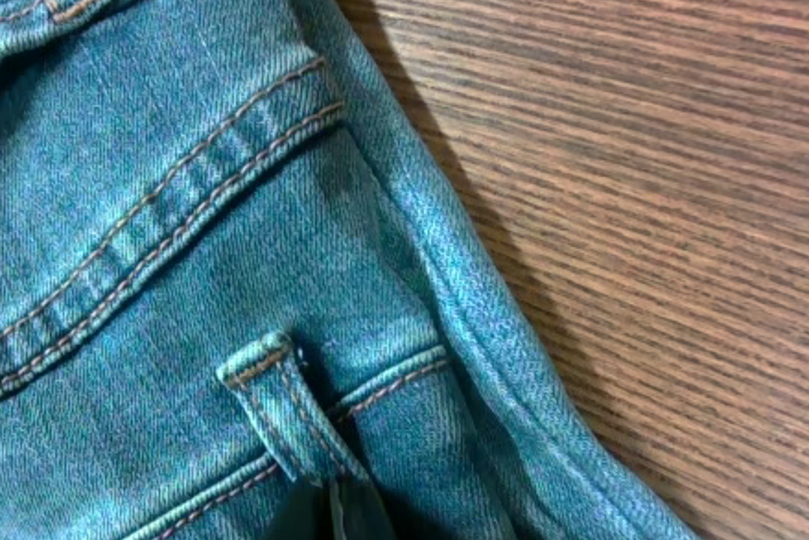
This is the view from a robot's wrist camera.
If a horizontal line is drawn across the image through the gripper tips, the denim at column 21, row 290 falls above it.
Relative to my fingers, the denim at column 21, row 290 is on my left.
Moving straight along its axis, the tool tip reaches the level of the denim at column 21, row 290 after 3.6cm.
